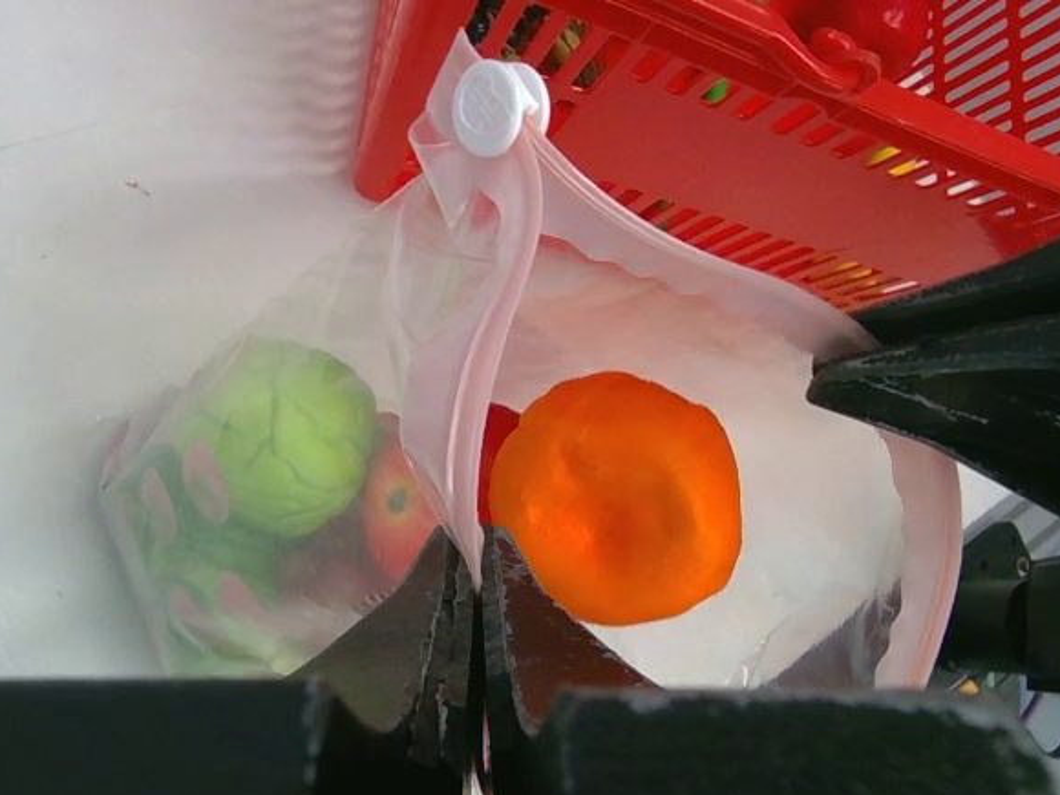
Flicking between left and right images of a stereo camera here, which would appear to jump less: the orange fruit @ <616, 494> or the white slider?

the orange fruit

Would a stick that only spans the distance from the camera to the orange fruit @ <616, 494> be long enough to touch the white slider from the camera?

yes

